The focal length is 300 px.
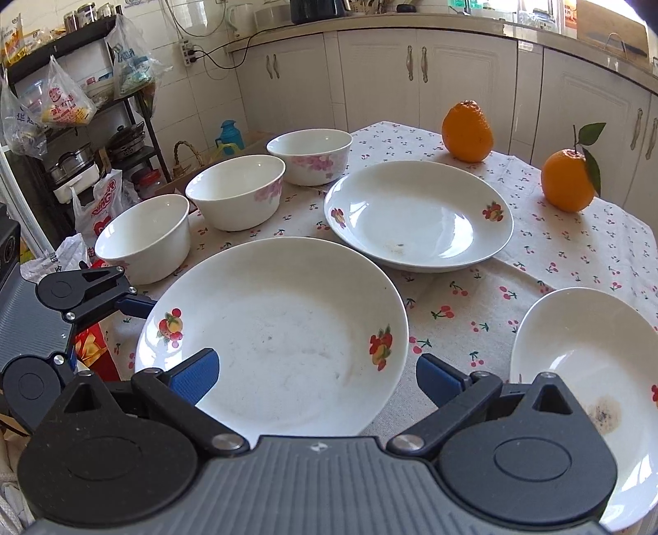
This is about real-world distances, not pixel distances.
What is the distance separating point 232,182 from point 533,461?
0.370 meters

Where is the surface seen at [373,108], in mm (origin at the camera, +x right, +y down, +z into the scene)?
(232, -736, 1138)

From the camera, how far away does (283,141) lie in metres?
0.384

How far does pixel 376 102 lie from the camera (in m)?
1.102

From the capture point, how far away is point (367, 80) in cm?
105.3

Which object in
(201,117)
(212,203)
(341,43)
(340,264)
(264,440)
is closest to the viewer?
(264,440)

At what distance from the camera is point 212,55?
1.356 metres

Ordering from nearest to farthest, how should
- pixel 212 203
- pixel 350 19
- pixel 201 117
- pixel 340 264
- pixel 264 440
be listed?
pixel 264 440, pixel 340 264, pixel 212 203, pixel 350 19, pixel 201 117

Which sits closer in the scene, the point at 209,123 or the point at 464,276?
the point at 464,276

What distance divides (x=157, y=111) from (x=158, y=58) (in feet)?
1.056

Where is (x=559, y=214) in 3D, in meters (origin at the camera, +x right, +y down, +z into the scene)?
(0.304, -0.086, 0.292)

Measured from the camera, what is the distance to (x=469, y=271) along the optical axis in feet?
0.795

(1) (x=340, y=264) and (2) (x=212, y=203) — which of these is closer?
(1) (x=340, y=264)

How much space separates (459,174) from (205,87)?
1.763 meters

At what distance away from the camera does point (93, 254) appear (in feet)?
3.341

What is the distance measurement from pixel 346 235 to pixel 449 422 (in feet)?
0.722

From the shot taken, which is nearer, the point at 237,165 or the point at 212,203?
the point at 212,203

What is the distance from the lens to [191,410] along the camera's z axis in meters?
0.065

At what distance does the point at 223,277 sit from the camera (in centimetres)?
24.1

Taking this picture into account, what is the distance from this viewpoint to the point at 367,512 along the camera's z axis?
0.123 ft

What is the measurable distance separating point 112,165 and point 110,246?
52.54 inches

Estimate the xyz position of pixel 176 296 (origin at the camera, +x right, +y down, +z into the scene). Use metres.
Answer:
(-0.110, 0.011, 0.221)

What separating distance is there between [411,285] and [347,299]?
0.196ft
